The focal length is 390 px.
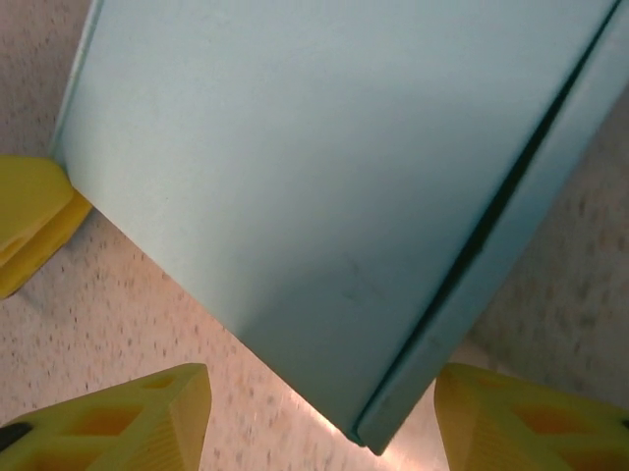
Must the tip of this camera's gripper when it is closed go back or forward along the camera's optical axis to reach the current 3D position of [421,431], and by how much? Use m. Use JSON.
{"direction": "forward", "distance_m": 0.022}

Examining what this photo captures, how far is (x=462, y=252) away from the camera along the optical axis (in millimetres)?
71

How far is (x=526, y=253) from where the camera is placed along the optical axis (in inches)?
4.05

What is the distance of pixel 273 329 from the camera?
90mm

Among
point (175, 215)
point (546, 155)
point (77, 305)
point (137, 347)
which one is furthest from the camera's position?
point (77, 305)

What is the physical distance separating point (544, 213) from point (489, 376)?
0.037 metres

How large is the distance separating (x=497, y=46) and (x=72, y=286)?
0.223 m

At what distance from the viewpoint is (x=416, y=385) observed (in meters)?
0.075

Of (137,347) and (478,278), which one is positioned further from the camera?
(137,347)

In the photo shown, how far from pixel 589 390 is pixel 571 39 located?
0.082 m

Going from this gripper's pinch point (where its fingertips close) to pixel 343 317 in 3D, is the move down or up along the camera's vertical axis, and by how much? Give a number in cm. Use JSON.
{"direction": "up", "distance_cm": 1.8}

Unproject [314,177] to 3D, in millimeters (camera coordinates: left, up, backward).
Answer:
(0, 14, -87)

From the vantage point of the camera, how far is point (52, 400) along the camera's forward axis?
8.41 inches

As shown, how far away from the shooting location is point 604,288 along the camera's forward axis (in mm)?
94

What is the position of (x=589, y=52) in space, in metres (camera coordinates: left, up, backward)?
(-0.044, 0.030, -0.061)

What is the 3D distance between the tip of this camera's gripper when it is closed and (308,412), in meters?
0.049

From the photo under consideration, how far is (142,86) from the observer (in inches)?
4.53

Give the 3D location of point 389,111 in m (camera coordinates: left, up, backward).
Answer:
(-0.015, 0.026, -0.078)

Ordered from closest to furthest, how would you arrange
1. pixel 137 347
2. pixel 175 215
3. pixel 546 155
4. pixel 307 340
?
pixel 546 155
pixel 307 340
pixel 175 215
pixel 137 347

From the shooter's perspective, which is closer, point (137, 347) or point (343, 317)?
point (343, 317)

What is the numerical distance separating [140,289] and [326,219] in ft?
0.427

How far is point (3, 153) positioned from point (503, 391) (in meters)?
0.311

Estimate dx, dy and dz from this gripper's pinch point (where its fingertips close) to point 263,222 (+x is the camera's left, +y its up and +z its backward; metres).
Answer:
(0.014, 0.039, -0.001)

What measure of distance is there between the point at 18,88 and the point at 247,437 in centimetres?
25.6

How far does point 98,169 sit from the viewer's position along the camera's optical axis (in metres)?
0.127

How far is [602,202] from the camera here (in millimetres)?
95

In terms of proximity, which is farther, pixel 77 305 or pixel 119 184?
pixel 77 305
